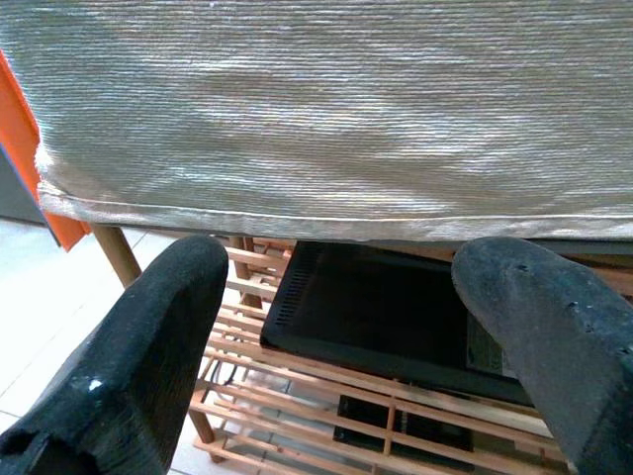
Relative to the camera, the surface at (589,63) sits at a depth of 5.9in.
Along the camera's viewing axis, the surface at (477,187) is 8.0in out.
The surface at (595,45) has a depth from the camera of 5.7in.
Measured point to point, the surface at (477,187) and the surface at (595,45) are 3.0in apart.
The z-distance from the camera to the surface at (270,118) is 7.7in.
